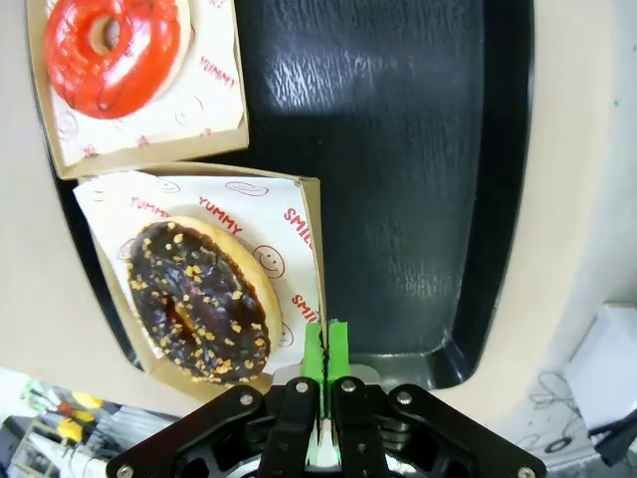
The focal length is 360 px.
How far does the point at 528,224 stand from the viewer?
0.216 metres

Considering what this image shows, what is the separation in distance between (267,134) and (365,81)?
0.061 m

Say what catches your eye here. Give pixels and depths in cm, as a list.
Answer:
- red donut (114, 51): 13.7 cm
- chocolate donut (200, 300): 14.0 cm

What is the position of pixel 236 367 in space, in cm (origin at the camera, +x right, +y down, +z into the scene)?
(-4.0, 5.5, 15.6)

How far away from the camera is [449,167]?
0.196 meters

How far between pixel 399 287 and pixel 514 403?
20.8cm

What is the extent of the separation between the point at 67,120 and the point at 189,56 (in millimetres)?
88

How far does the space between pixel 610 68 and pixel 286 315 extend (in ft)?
0.796

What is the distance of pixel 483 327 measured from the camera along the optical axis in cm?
22.6

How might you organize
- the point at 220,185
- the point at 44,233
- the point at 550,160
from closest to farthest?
the point at 220,185 < the point at 550,160 < the point at 44,233

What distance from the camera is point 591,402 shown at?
48.83 inches

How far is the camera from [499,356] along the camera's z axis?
27.8 centimetres

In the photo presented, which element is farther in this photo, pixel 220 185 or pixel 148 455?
pixel 220 185

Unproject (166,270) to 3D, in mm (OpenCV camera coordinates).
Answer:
(-63, 9, 136)

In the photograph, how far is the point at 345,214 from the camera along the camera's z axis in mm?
214

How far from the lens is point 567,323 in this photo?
1.345m

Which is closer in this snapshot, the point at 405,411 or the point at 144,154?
the point at 405,411

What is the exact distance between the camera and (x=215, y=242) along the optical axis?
13.1 cm
